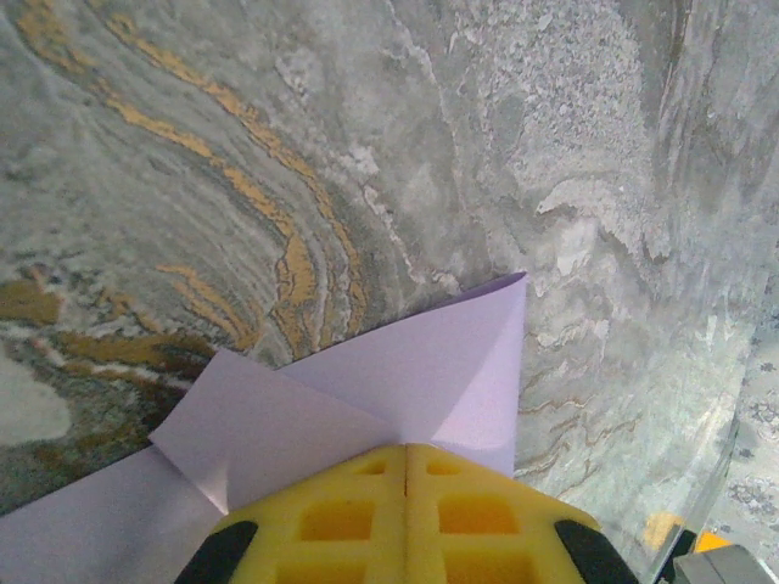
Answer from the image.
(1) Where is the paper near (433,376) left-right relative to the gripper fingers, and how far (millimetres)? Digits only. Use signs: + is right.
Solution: 6
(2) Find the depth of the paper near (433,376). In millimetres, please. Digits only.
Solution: 94
